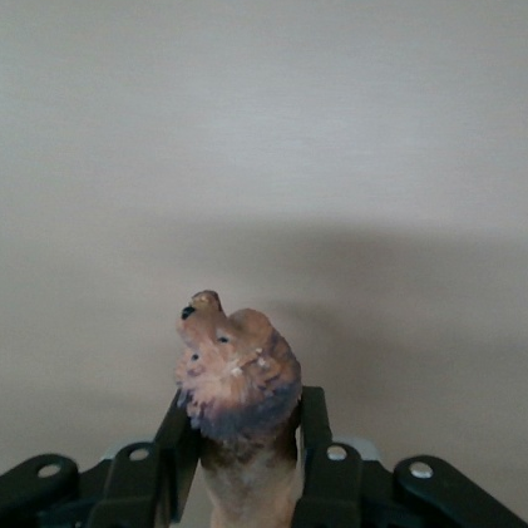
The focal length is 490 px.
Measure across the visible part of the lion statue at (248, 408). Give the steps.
True size ≈ 3.0 cm
Edges: (185, 409), (296, 408)
Apparent size = √((296 − 185)² + (409 − 408)²) = 111 px
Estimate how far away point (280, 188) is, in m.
0.268
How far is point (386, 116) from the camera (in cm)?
25.7
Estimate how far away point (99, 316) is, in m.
0.290
